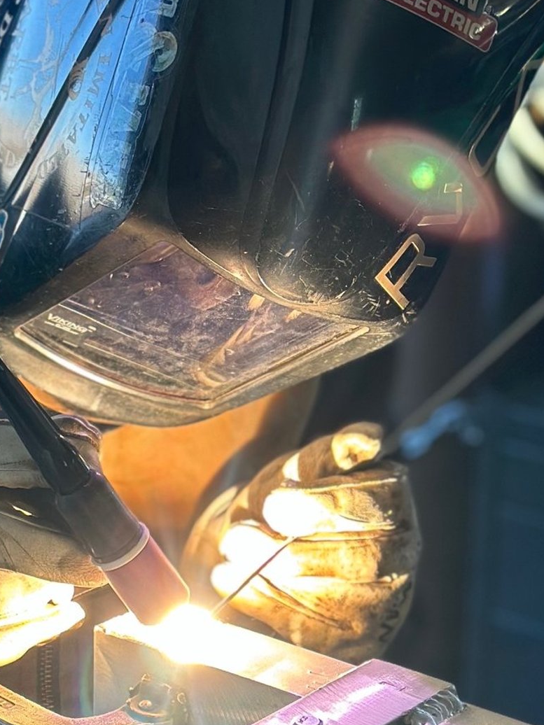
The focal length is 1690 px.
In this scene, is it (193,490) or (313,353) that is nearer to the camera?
(313,353)

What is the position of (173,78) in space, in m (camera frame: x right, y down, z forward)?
(-0.05, -0.14, 0.82)

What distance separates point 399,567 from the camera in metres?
1.10

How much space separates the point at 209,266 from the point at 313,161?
0.08m

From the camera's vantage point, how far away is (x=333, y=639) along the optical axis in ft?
3.55

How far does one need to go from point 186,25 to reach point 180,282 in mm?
142

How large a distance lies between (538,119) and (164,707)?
2181 millimetres

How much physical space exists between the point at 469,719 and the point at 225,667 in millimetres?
114

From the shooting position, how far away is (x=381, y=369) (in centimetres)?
264

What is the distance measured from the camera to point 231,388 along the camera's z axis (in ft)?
3.22

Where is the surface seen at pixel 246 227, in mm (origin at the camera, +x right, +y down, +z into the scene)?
(-12, -66, 836)

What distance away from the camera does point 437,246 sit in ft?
2.97

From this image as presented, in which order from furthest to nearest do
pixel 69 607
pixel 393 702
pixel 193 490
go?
pixel 193 490, pixel 69 607, pixel 393 702

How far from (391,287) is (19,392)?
202 mm

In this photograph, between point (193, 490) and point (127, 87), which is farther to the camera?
point (193, 490)

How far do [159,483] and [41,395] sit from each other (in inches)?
8.8

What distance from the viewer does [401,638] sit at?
8.56 feet

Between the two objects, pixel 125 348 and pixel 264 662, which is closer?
pixel 264 662

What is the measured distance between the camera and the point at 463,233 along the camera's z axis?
3.07ft

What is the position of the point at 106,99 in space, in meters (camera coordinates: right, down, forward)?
(-0.08, -0.13, 0.84)

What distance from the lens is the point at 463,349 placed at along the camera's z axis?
268 centimetres

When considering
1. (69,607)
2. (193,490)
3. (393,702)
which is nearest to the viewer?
(393,702)

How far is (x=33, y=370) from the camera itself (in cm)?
95
